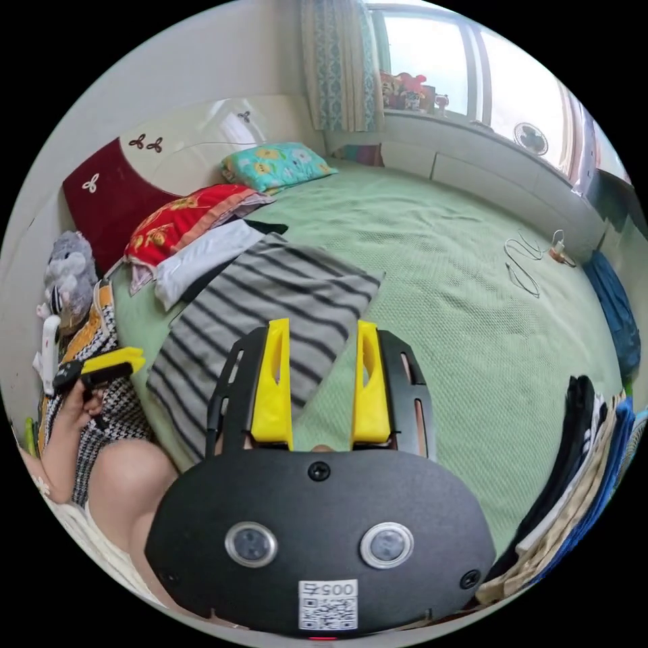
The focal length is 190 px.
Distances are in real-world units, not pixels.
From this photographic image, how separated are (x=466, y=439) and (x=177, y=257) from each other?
0.657m

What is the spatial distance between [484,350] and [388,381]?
0.251 metres

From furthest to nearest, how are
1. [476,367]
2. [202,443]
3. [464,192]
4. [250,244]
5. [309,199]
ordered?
1. [464,192]
2. [309,199]
3. [250,244]
4. [476,367]
5. [202,443]

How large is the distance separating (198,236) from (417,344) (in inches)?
25.41

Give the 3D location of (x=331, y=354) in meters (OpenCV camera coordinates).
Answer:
(0.005, 0.035, 0.230)

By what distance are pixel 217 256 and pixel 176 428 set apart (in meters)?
0.340

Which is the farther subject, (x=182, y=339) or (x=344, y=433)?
(x=182, y=339)

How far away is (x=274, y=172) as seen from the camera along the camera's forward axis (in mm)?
607

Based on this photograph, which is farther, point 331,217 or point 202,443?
point 331,217

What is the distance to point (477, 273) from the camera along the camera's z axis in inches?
12.36

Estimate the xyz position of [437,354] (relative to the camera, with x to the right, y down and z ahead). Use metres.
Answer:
(0.149, 0.038, 0.227)

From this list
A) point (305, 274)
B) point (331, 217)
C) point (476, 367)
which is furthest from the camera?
point (331, 217)

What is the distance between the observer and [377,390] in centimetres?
7.3

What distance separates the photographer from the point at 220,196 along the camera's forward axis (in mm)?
497

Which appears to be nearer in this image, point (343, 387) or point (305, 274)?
point (343, 387)

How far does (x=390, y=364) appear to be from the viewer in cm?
8.4

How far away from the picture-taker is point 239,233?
16.43 inches

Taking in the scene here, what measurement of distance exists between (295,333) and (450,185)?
1.238 meters

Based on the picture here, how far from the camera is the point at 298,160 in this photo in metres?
0.671

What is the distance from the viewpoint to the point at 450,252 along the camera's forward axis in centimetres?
35.7

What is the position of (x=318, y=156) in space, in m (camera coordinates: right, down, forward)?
(-0.041, -0.877, 0.742)

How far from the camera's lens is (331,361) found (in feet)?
0.750

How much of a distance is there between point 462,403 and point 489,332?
137 millimetres
